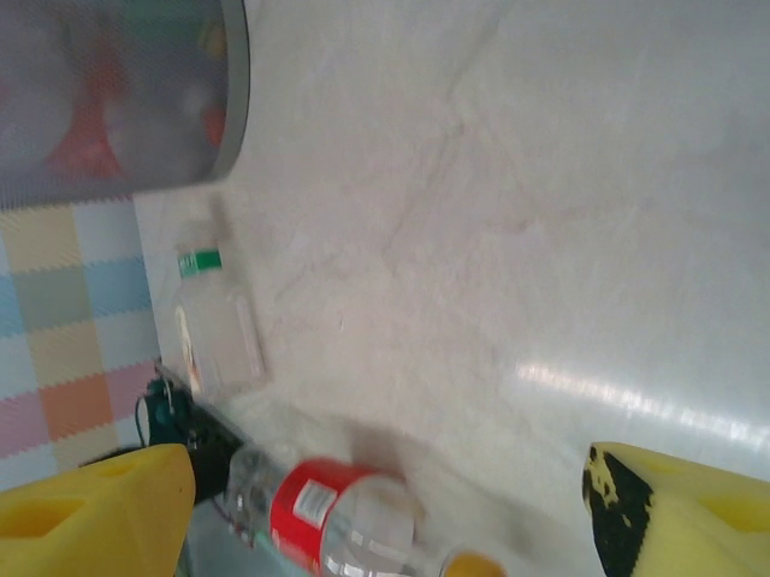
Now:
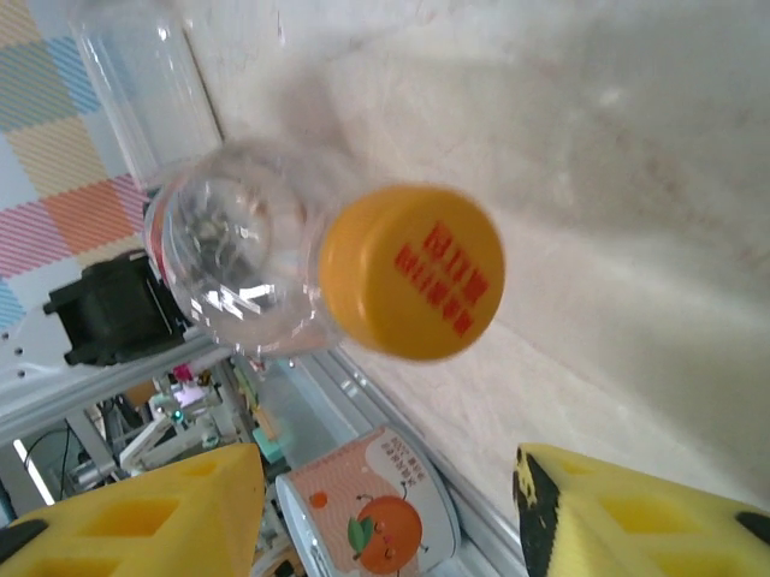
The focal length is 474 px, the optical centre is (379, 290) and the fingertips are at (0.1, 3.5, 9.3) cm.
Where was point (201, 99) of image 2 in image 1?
[252, 336]
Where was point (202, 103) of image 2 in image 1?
[253, 340]
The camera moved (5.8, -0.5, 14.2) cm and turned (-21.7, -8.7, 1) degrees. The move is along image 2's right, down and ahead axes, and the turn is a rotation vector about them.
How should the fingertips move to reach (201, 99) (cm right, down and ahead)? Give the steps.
Match in image 1: (252, 336)
Lens distortion: small
Corrected for the turn = (252, 336) rotated by (21.7, 8.7, -1) degrees = (324, 155)
Parallax in x = 324 − 201 = 123 px
Pixels from centre = 324 − 379 = -55 px
Depth = (focal length × move right − pixels from centre × move ahead) / parallax = (474 × 5.8 − (-55) × 14.2) / 123 = (2749.2 − (-781)) / 123 = 3530.2 / 123 = 28.7 cm
Right of the camera ≈ -10.9 cm
Down from the camera ≈ -11.7 cm
Offset = (right, down, depth) − fingertips = (-10.9, -11.7, 28.7) − (0.1, 3.5, 9.3) = (-11.0, -15.2, 19.4) cm
Between the fingers? no
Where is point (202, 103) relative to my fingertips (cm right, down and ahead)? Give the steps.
Match in image 1: (253, 340)
Lens distortion: small
Corrected for the turn = (253, 340) rotated by (21.7, 8.7, -1) degrees = (325, 159)
Parallax in x = 325 − 202 = 123 px
Pixels from centre = 325 − 379 = -54 px
Depth = (focal length × move right − pixels from centre × move ahead) / parallax = (474 × 5.8 − (-54) × 14.2) / 123 = (2749.2 − (-766.8)) / 123 = 3516 / 123 = 28.6 cm
Right of the camera = (x − centre x) × depth / focal length = (202 − 379) × 28.6 / 474 = -10.7 cm
Down from the camera = (y − centre y) × depth / focal length = (103 − 290) × 28.6 / 474 = -11.3 cm
Offset = (right, down, depth) − fingertips = (-10.7, -11.3, 28.6) − (0.1, 3.5, 9.3) = (-10.8, -14.8, 19.3) cm
Between the fingers? no
